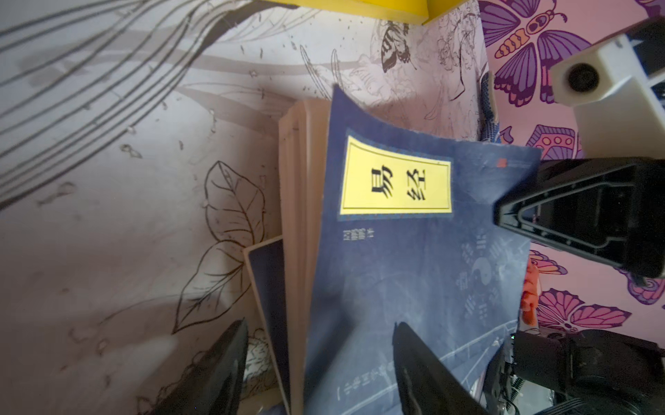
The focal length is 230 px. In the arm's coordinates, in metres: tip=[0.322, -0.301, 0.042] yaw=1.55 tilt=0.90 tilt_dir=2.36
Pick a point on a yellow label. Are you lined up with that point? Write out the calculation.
Yellow label: pixel (395, 180)
Going straight down, the gripper lands at: (317, 337)
Gap right in the image ~ 0.038 m
Gap up in the image ~ 0.063 m
Image right, in the arm's axes = (cos(yaw), sin(yaw)) = (cos(1.55), sin(1.55)) = (0.021, 1.000)
Image up, in the arm's axes = (-sin(yaw), cos(yaw)) = (-1.000, 0.021)
Move = gap right * image right + gap up * image up = 0.038 * (0.021, 1.000) + 0.063 * (-1.000, 0.021) = (-0.062, 0.039) m
Goal = tip + move = (0.322, -0.301) + (-0.062, 0.039) = (0.260, -0.262) m
Distance to move = sqrt((-0.062)**2 + 0.039**2) = 0.073 m
Lined up (within 0.02 m)? 0.073 >= 0.02, so no
